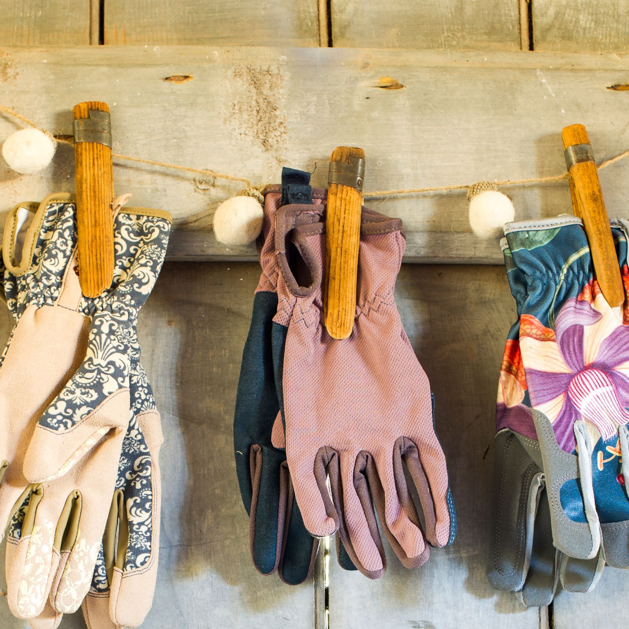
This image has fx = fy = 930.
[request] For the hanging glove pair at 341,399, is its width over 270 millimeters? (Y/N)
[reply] N
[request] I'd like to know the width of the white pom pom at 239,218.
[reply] A gripper closing on the white pom pom at 239,218 needs an opening of about 29 millimeters.
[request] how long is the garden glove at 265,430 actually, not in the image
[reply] In the real world, the longest dimension of the garden glove at 265,430 is about 245 millimeters.
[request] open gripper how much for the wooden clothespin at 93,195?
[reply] For the wooden clothespin at 93,195, the width is 21 millimeters.
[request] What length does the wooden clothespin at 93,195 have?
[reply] The object referred to as the wooden clothespin at 93,195 is roughly 116 millimeters long.
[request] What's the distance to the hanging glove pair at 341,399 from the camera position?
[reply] Relative to the camera, the hanging glove pair at 341,399 sits at a depth of 540 millimeters.
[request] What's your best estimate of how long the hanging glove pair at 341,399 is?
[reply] The estimate for the length of the hanging glove pair at 341,399 is 234 millimeters.
